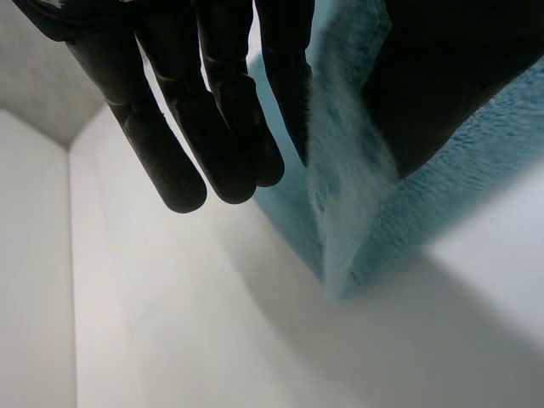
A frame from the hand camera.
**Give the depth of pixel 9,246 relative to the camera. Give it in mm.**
364

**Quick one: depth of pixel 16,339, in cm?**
29.4

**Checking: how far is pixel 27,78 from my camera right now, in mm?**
582

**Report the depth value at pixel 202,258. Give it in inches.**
10.6

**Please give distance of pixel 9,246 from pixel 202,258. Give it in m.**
0.253

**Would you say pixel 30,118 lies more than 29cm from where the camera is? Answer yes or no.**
Yes

